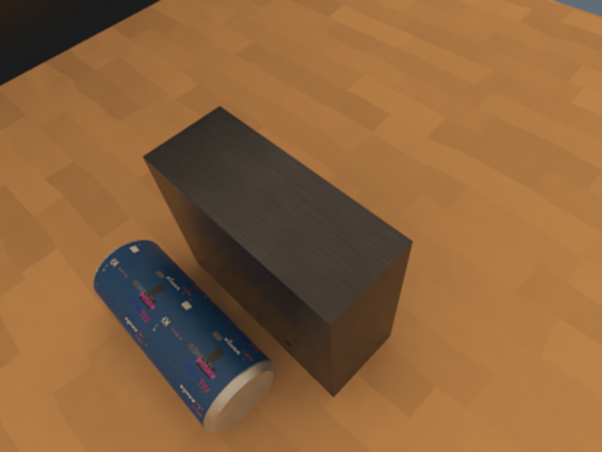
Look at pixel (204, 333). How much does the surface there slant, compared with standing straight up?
Approx. 75 degrees
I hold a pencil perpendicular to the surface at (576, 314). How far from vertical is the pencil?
Approx. 0 degrees
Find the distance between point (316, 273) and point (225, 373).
Approx. 8.9 cm
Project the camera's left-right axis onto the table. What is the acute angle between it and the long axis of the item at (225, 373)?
Approx. 45 degrees
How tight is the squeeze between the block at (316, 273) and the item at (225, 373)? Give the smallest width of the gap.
Approx. 1.6 cm
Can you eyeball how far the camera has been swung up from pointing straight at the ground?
Approx. 35 degrees
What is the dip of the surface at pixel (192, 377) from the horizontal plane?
Approx. 31 degrees
